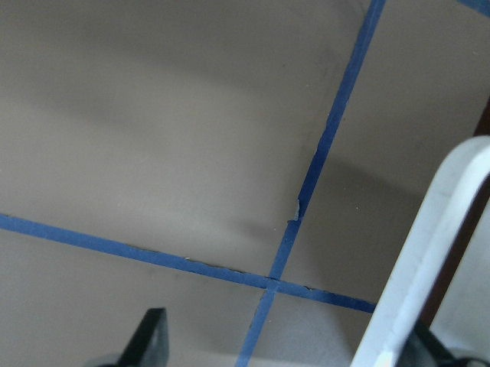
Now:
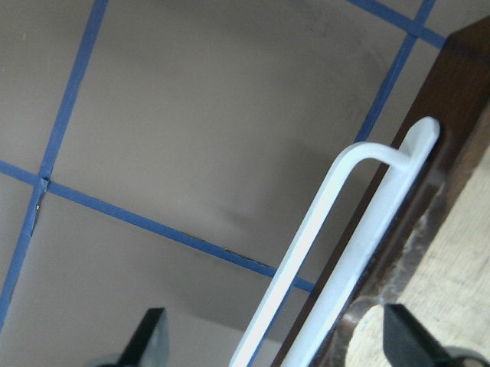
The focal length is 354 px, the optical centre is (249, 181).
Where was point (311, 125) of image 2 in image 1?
[278, 91]
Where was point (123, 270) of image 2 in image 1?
[56, 302]
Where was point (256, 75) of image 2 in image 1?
[201, 29]
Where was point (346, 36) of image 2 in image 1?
out of view
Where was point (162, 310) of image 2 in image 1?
on the gripper
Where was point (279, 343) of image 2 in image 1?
[266, 361]
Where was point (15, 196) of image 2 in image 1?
out of view
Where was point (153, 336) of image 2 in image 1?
on the gripper
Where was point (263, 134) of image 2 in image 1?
[219, 107]
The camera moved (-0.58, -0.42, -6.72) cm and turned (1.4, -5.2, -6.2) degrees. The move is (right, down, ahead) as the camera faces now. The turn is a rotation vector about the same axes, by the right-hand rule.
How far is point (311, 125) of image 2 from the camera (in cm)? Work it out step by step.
In image 1: (278, 91)
Lens distortion: small
With the camera's turn undone = (278, 91) rotated by (-1.4, 5.2, 6.2) degrees = (320, 104)
Parallax in y = 104 − 125 = -21 px
Pixels from centre = 104 − 181 = -77 px
Depth = (focal length × move down − pixels from centre × move ahead) / parallax = (354 × (-0.42) − (-77) × (-6.72)) / (-21) = (-148.68 − 517.44) / (-21) = -666.12 / (-21) = 31.7 cm
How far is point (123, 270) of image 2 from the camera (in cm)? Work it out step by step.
In image 1: (56, 302)
Lens distortion: small
With the camera's turn undone = (56, 302) rotated by (-1.4, 5.2, 6.2) degrees = (83, 287)
Parallax in x = 83 − 123 = -40 px
Pixels from centre = 83 − 249 = -166 px
Depth = (focal length × move right − pixels from centre × move ahead) / parallax = (354 × (-0.58) − (-166) × (-6.72)) / (-40) = (-205.32 − 1115.52) / (-40) = -1320.84 / (-40) = 33.0 cm
